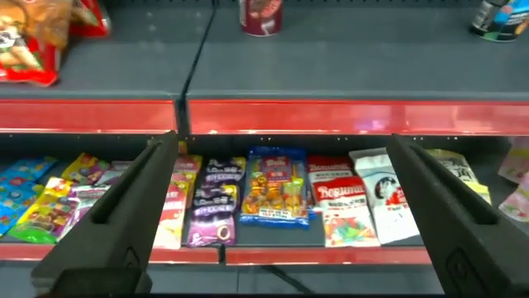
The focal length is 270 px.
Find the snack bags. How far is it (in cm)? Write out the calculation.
Pixel: (273, 186)
Endpoints: (245, 186), (305, 187)
Apparent size = sqrt((305 - 245)**2 + (187 - 186)**2) = 60 px
True size ~ 15.1 cm
Distance = focal length * true size / apparent size = 270 * 15.1 / 60 = 68.0 cm
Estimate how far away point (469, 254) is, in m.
0.074
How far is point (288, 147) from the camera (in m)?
0.773
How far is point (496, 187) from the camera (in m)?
0.734
